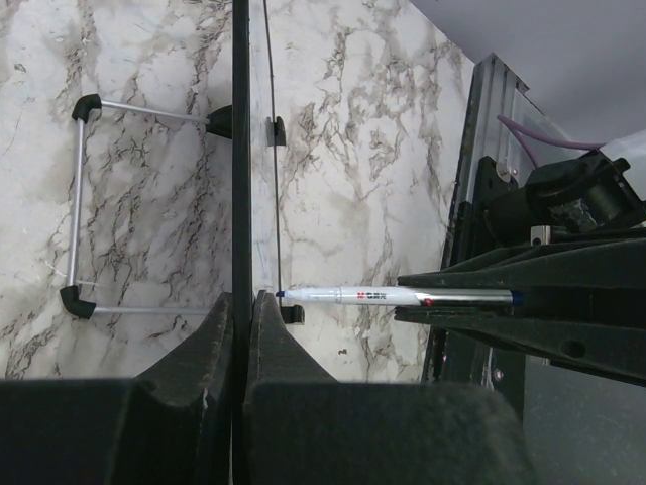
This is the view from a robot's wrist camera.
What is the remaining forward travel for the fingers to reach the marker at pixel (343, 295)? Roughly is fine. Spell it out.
Four centimetres

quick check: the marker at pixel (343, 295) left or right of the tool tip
Right

